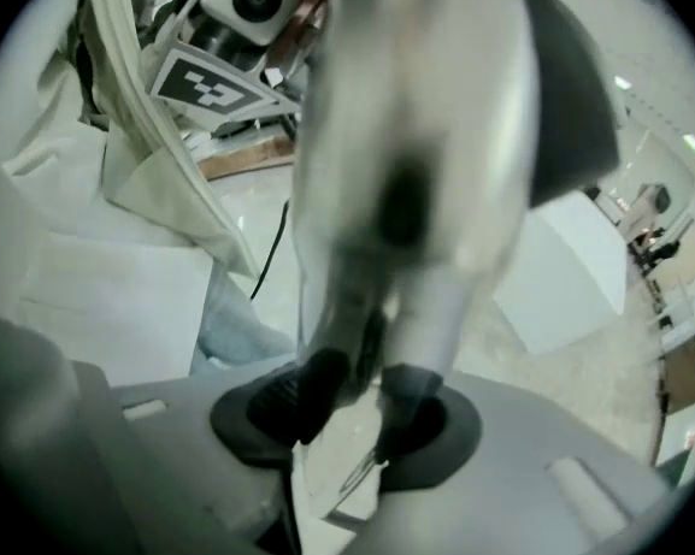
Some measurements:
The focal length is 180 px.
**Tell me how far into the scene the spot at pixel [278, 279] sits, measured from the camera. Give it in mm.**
1034

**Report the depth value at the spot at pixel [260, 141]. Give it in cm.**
179.5

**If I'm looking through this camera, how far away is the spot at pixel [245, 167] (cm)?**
195.2

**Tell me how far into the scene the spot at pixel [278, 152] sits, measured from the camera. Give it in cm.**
196.7

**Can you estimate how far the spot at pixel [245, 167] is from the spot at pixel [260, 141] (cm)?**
40.3

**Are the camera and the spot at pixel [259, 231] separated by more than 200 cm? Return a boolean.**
false

